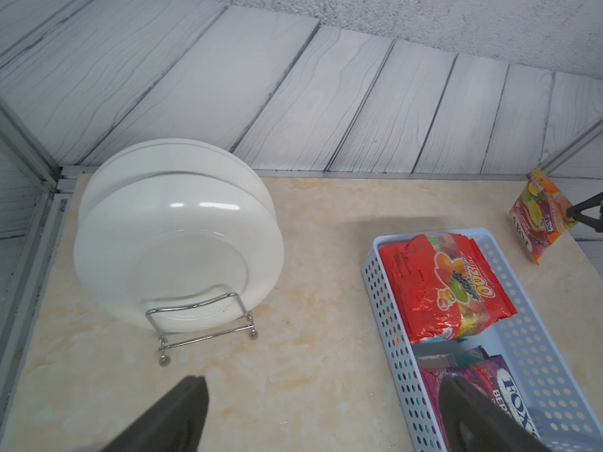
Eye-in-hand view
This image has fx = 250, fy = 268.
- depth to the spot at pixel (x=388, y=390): 35.9 centimetres
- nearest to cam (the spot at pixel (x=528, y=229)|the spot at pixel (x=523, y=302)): the spot at pixel (x=523, y=302)
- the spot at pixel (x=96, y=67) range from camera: 37.0 centimetres
